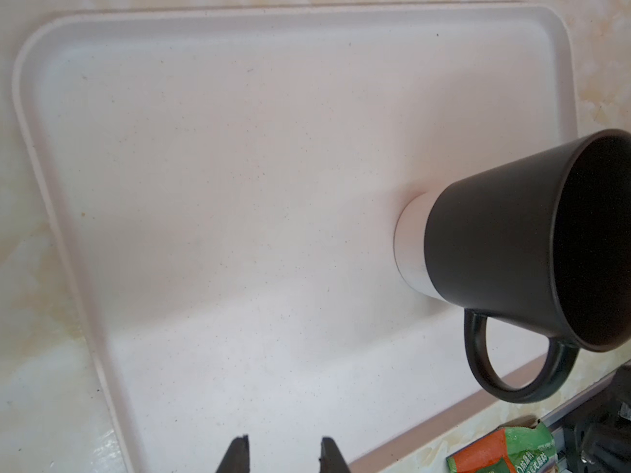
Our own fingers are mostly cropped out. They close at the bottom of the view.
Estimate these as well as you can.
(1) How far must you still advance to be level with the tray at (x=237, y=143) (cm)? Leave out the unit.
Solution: 12.9
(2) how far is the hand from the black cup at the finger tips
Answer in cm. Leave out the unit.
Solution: 11.8
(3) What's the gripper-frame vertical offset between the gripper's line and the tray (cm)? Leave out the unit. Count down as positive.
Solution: -6.4
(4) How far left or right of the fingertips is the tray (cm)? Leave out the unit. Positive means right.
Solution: -2.6
